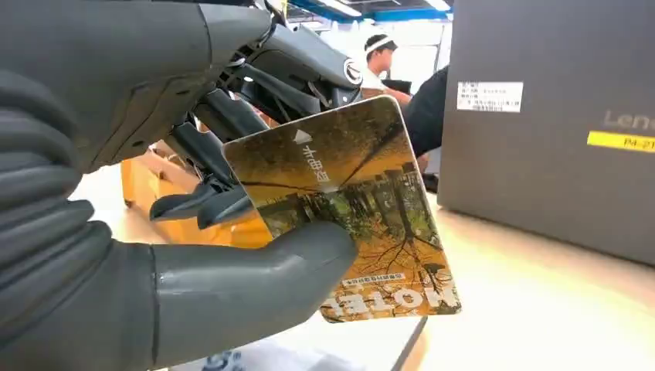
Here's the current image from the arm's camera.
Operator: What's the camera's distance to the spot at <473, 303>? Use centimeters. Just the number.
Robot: 27.7
